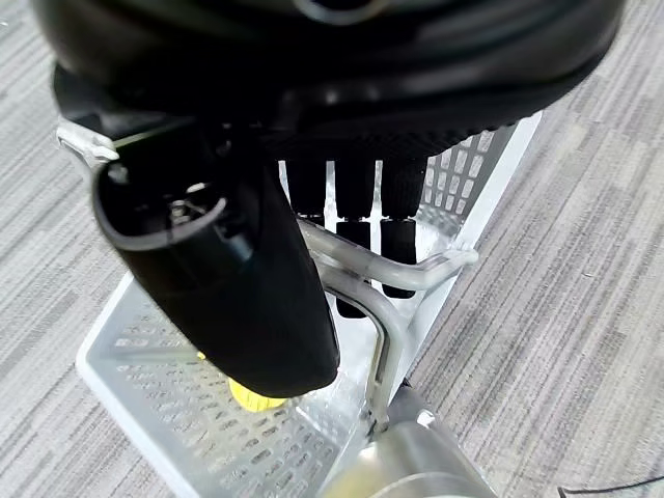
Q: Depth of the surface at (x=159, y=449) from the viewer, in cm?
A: about 24.1 centimeters
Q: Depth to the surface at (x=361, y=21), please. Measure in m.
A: about 0.039 meters
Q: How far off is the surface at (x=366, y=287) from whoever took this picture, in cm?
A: about 13.2 centimeters
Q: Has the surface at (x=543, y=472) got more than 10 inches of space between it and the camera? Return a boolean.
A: true
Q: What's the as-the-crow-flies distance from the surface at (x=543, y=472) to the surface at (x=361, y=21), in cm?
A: about 66.5 centimeters
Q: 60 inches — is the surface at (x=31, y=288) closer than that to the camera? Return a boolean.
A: true
